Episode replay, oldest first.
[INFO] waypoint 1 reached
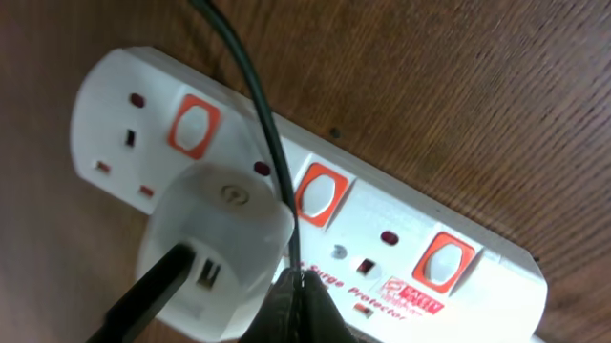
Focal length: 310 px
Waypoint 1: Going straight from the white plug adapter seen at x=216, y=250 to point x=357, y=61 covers 86 millimetres.
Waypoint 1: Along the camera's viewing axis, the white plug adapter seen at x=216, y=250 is 94 millimetres out.
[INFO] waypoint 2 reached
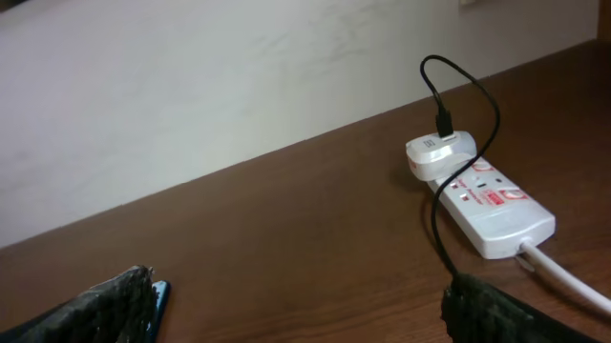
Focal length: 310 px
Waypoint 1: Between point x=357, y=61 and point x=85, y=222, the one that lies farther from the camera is point x=85, y=222.
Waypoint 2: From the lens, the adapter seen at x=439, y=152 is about 335 millimetres away.
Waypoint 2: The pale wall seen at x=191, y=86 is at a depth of 569 millimetres.
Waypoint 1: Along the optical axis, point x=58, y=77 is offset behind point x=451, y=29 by 52 millimetres.
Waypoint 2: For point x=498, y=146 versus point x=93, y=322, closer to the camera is point x=93, y=322.
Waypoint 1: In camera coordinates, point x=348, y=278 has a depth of 131 millimetres.
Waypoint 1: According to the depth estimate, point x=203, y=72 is 136 millimetres from the camera.
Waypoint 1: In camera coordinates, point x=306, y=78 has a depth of 127 millimetres.
